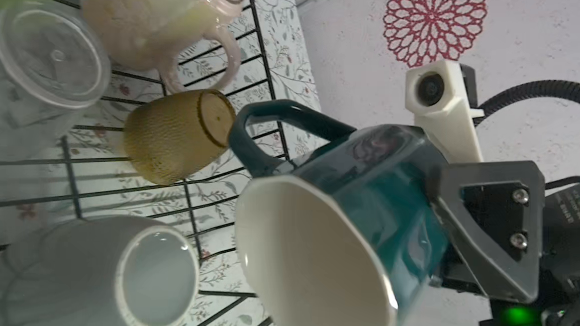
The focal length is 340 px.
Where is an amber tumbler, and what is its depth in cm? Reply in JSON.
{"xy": [176, 130], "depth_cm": 28.3}
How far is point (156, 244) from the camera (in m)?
0.18
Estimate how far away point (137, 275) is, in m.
0.17
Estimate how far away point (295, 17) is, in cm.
72.2
